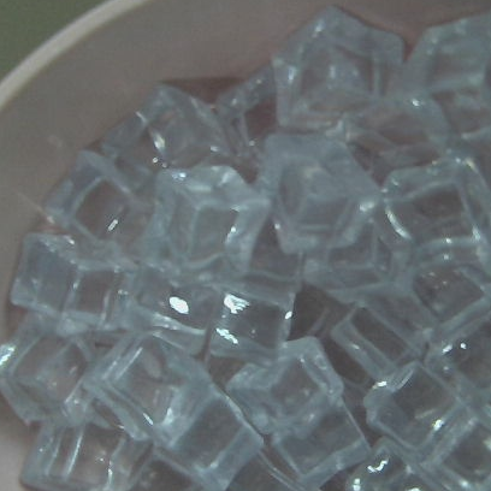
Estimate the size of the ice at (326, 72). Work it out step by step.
Real size ≈ 3.5 cm
Endpoints: (276, 114), (379, 30)
Apparent size = √((379 - 276)² + (114 - 30)²) = 133 px
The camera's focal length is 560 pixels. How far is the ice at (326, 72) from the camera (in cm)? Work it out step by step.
Depth = focal length × real size / apparent size = 560 × 3.5 / 133 = 14.7 cm
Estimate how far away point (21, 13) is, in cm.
20.8
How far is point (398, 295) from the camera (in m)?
0.160
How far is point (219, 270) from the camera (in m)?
0.148
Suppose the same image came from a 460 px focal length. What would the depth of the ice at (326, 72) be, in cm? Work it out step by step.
Depth = focal length × real size / apparent size = 460 × 3.5 / 133 = 12.1 cm
